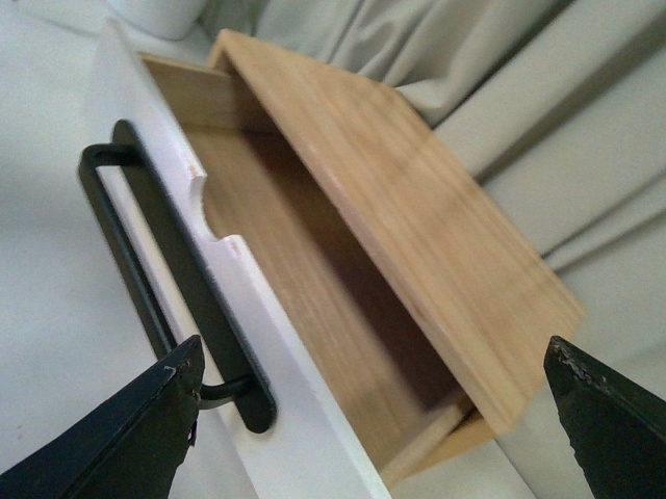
I'd like to know which is nearer the camera: the spot at pixel x=102, y=419 or the spot at pixel x=21, y=120.
A: the spot at pixel x=21, y=120
B: the spot at pixel x=102, y=419
-> B
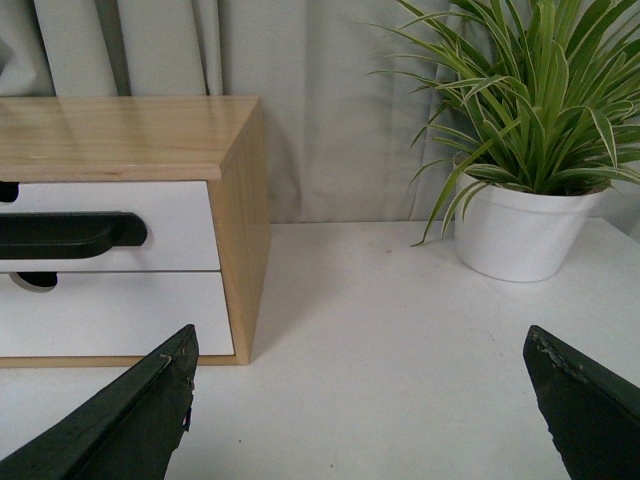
I'd like to know which is nearer the camera: the spot at pixel x=215, y=178 or the spot at pixel x=553, y=157.
A: the spot at pixel x=215, y=178
B: the spot at pixel x=553, y=157
-> A
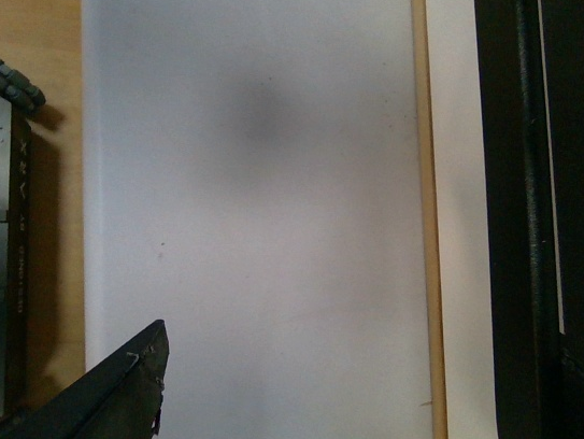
I'd like to know which is nearer the camera: the spot at pixel x=524, y=363 or the spot at pixel x=461, y=271.
A: the spot at pixel x=461, y=271
B: the spot at pixel x=524, y=363
-> B
